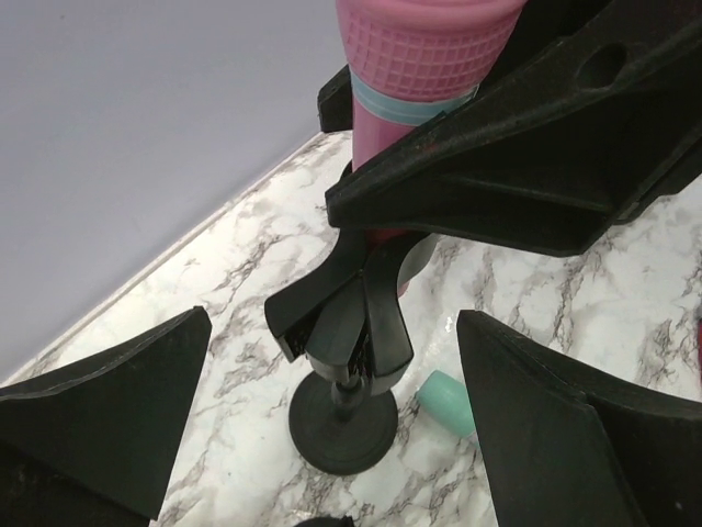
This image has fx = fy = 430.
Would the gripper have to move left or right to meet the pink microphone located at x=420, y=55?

Right

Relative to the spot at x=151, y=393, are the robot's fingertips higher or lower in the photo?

Higher

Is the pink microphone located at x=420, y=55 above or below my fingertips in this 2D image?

Above

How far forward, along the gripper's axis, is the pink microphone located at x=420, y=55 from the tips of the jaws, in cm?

1.3 cm

